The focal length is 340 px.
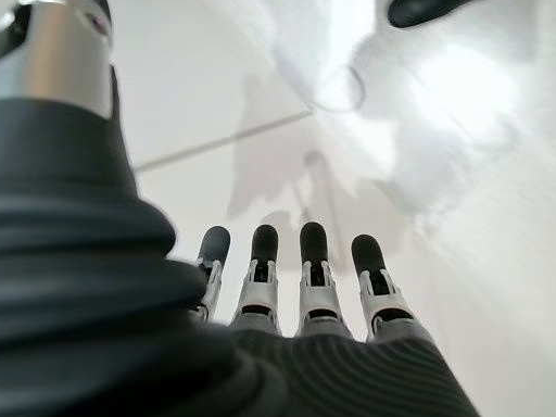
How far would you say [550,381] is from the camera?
1.969 feet

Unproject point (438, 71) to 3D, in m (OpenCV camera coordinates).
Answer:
(0.264, -0.228, 0.548)

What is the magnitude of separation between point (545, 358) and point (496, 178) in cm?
31.7

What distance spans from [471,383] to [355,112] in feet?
1.395

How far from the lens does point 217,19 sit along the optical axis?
1.382 feet

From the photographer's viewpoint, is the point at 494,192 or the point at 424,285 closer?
the point at 424,285

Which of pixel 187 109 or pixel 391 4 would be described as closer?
pixel 187 109

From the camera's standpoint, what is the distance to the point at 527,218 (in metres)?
0.591

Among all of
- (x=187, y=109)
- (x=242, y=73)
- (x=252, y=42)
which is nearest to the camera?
(x=187, y=109)

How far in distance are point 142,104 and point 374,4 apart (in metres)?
0.494

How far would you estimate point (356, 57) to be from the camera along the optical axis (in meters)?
0.565

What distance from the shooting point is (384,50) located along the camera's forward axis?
0.552m

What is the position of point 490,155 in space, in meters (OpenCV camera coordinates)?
(0.353, -0.090, 0.573)

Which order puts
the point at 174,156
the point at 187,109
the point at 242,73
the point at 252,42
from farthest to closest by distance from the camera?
the point at 252,42 → the point at 242,73 → the point at 187,109 → the point at 174,156

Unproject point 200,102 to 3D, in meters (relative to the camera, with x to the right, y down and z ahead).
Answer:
(-0.060, -0.082, 0.255)

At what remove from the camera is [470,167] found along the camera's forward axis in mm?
586

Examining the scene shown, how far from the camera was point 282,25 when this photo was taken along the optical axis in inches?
22.63

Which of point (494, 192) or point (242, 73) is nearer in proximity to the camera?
point (242, 73)

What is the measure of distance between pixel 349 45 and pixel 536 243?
46.1cm

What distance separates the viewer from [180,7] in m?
0.344

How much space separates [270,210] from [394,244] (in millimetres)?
225

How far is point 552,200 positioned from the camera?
1.877 ft
